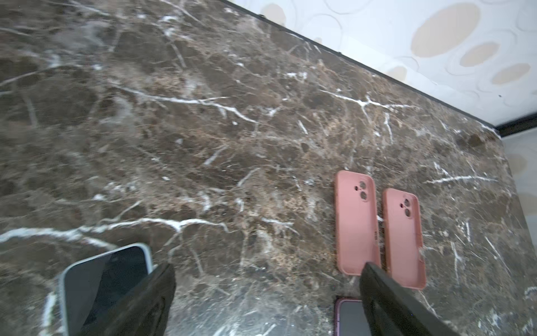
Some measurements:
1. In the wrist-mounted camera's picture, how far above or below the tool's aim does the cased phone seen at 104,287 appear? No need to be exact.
10 cm down
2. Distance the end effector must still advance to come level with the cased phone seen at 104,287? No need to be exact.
6 cm
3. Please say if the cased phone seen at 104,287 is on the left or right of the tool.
left
